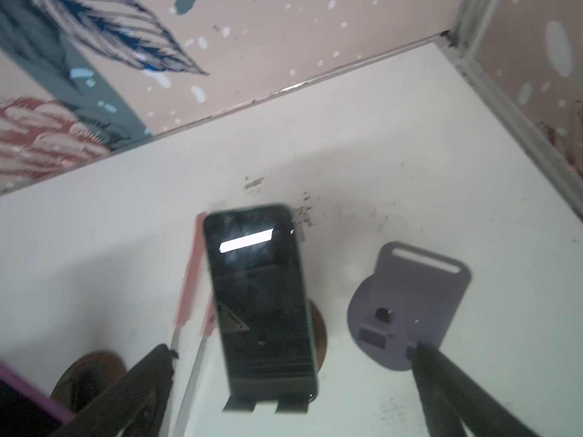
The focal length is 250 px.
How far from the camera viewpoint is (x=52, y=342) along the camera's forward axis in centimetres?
31.8

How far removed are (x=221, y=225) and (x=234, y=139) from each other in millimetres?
249

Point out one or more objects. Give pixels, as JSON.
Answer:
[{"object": "brown phone stand", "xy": [320, 333]}]

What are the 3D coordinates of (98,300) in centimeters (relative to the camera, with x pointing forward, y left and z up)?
(32.8, 25.0, -9.9)

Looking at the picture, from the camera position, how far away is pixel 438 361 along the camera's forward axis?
8.1 centimetres

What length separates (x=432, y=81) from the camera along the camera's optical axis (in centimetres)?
36.2

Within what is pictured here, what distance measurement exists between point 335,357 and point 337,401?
34mm

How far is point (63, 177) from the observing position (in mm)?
435

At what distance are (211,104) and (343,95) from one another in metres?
0.228

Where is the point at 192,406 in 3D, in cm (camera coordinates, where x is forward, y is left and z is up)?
(25.9, 10.1, -18.0)

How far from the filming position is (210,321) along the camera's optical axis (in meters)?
0.272

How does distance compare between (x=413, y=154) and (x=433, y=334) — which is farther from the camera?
(x=413, y=154)

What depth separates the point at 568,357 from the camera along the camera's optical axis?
0.706 feet

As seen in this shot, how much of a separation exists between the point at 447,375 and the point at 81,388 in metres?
0.358

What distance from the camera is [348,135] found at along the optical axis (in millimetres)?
354

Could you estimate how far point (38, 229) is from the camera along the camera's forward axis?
0.398 meters

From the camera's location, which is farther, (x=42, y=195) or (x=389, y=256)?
(x=42, y=195)

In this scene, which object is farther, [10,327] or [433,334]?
[10,327]
